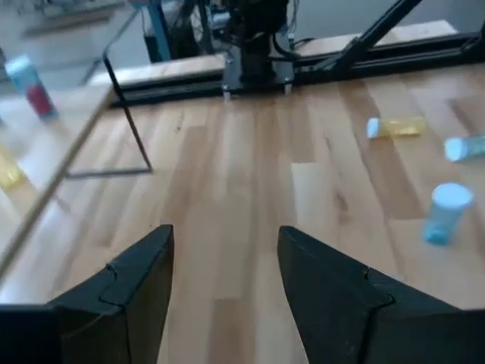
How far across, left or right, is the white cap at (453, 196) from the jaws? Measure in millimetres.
right 204 millimetres
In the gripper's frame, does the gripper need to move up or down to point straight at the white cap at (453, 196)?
down
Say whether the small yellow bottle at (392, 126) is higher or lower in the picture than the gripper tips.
higher
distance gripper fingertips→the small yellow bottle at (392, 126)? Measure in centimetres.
41 centimetres
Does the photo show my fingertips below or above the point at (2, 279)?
above
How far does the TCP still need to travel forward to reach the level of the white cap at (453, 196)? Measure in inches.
6 inches
